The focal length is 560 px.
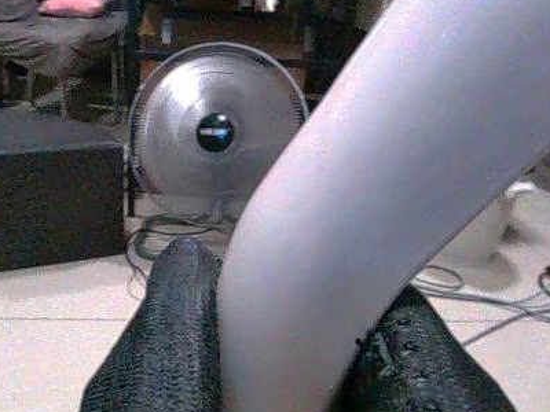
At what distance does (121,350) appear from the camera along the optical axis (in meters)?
0.064

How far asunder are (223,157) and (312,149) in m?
1.212

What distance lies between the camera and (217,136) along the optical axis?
1.247 meters

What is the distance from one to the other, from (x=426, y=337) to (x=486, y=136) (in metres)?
0.023

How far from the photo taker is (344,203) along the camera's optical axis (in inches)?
2.56

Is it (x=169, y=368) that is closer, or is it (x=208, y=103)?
(x=169, y=368)

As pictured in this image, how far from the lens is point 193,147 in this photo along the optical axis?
125.9cm

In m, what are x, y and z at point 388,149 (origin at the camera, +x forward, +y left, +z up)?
(0.064, -0.012, 0.006)

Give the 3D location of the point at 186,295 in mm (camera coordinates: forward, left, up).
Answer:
(71, 11, -12)

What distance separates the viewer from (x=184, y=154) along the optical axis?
1.264m

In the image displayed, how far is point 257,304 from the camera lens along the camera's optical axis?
0.069m

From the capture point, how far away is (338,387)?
0.237ft

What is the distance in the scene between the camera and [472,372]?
0.063 metres

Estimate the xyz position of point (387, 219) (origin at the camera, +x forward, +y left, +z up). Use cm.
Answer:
(6.6, -1.3, -0.2)

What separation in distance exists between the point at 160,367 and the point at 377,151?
0.110ft

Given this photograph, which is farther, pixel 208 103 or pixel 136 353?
pixel 208 103

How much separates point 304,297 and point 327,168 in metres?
0.015

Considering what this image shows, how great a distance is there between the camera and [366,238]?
0.066 meters
